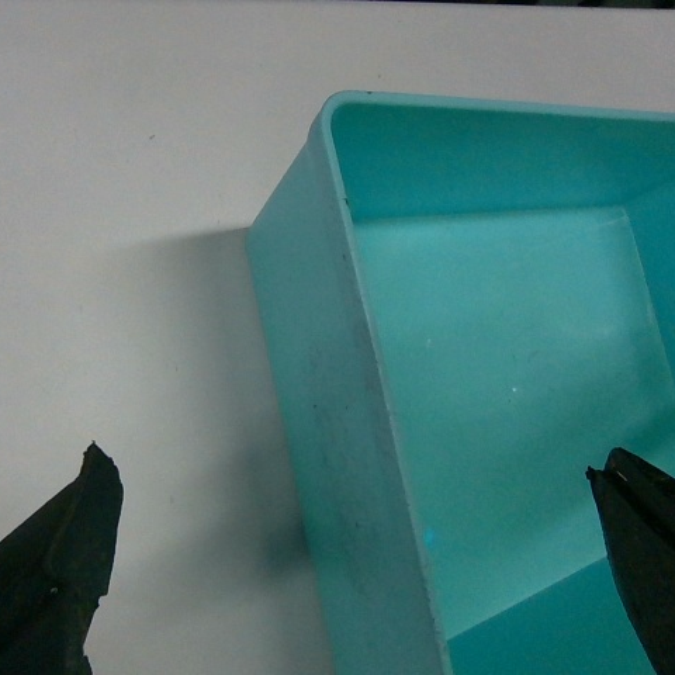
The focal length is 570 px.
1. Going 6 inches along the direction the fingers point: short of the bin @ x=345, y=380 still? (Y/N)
N
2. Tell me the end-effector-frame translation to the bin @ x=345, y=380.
0.1 inches to the right, 1.3 inches down and 3.2 inches forward
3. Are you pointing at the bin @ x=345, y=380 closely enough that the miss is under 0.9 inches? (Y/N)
N
